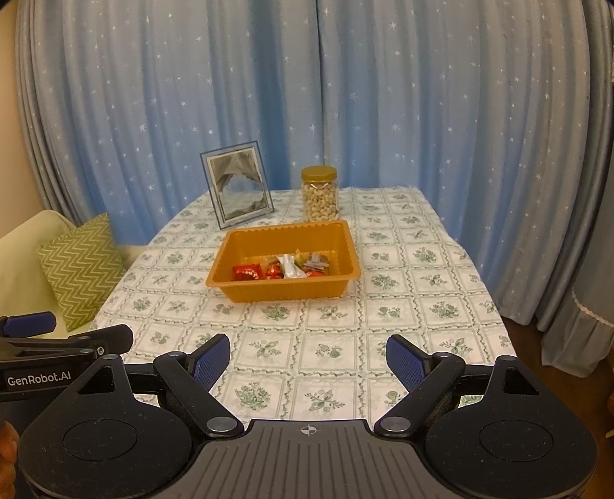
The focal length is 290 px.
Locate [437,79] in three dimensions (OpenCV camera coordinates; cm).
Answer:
(45.2, -60.2, 84.3)

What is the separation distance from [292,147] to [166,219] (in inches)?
25.16

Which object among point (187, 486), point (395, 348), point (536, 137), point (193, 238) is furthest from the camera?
point (536, 137)

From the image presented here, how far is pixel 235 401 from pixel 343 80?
941 millimetres

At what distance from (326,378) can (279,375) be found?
69 mm

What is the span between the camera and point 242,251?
67.0 cm

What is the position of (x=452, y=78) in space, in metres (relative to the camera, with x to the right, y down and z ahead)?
(0.511, -0.613, 0.831)

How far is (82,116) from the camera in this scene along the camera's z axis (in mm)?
942

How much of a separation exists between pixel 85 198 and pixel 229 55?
3.207 ft

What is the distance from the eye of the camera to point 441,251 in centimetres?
62.6

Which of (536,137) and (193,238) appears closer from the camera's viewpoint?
(193,238)

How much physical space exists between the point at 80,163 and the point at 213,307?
1.21 m

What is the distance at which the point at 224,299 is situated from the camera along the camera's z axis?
55.6cm

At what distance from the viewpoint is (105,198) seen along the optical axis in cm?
116.0

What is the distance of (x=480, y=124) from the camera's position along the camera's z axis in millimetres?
877

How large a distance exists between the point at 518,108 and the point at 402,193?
58.9cm

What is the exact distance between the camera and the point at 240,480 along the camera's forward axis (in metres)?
0.04

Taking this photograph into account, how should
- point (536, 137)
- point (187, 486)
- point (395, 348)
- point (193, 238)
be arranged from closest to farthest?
1. point (187, 486)
2. point (395, 348)
3. point (193, 238)
4. point (536, 137)

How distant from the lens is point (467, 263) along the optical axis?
580 millimetres

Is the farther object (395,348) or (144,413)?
(395,348)

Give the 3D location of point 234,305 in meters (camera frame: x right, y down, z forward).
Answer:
(-0.136, 0.104, 0.537)

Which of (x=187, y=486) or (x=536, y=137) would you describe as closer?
(x=187, y=486)

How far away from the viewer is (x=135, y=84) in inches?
34.63
